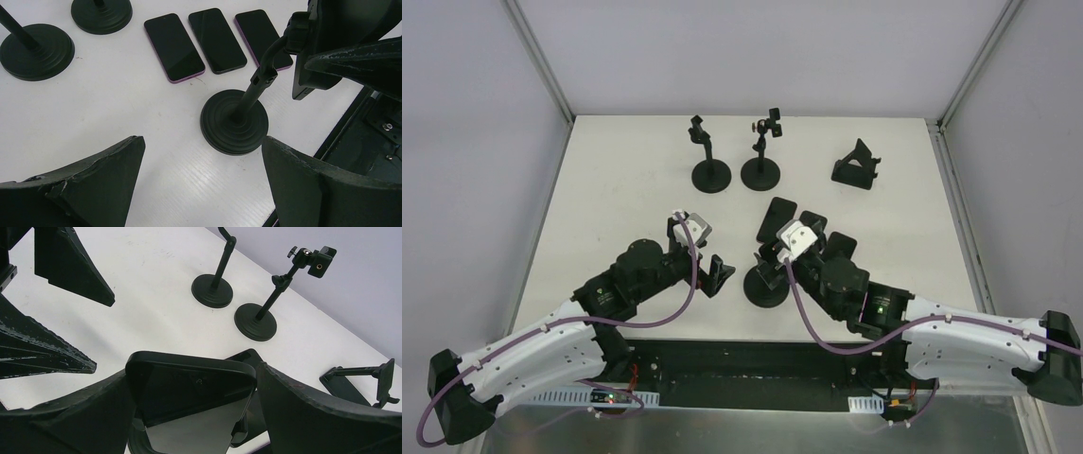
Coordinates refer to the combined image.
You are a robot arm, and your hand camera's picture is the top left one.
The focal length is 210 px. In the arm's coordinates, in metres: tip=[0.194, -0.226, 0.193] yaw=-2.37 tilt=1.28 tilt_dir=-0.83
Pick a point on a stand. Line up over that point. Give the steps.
Stand: pixel (234, 121)
Going straight down, the gripper lands at: (191, 173)
Offset right in the image ≈ 0.067 m
Offset up in the image ≈ 0.082 m
Image right, in the arm's axes = (cos(yaw), sin(yaw)) = (cos(-2.37), sin(-2.37)) = (-0.717, -0.697)
Image up, in the arm's axes = (-sin(yaw), cos(yaw)) = (0.697, -0.717)
Move = offset right · image right + offset up · image up = 0.067 · (-0.717, -0.697) + 0.082 · (0.697, -0.717) = (0.009, -0.105) m
Goal = tip + move = (0.194, -0.226) + (0.009, -0.105) = (0.203, -0.331) m
Length of the move = √(0.009² + (-0.105)²) = 0.105 m
Already lined up (within 0.02 m)? 0.105 ≥ 0.02, so no
